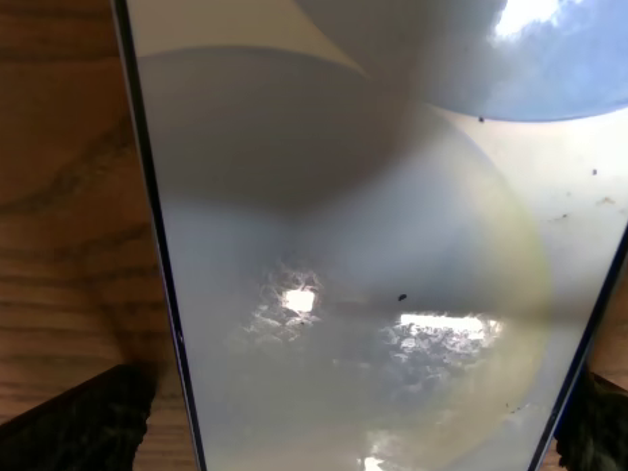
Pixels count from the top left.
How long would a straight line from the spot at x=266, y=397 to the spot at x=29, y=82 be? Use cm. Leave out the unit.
6.6
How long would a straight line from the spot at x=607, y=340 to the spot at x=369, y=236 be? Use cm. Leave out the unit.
5.6
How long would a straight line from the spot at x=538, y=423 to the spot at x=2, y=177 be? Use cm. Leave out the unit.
10.7
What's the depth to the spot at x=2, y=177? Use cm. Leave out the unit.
7.9
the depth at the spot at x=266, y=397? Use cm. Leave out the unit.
8.6
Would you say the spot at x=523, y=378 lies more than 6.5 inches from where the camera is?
no
